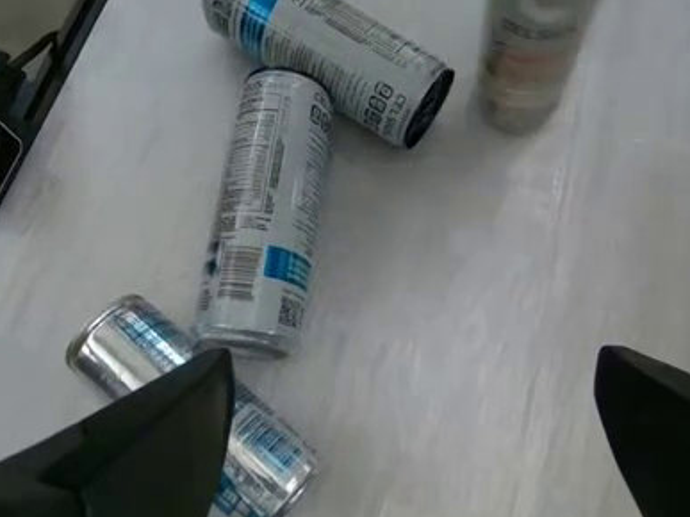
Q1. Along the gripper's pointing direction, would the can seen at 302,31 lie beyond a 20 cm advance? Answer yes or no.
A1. yes

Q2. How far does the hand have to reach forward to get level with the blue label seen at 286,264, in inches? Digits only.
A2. 7.5

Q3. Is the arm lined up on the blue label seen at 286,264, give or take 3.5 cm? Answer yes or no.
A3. no

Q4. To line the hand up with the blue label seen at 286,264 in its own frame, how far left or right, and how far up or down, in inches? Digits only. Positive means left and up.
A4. (+1.9, -1.5)

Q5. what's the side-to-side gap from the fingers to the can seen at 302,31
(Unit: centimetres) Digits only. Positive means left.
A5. +4.3

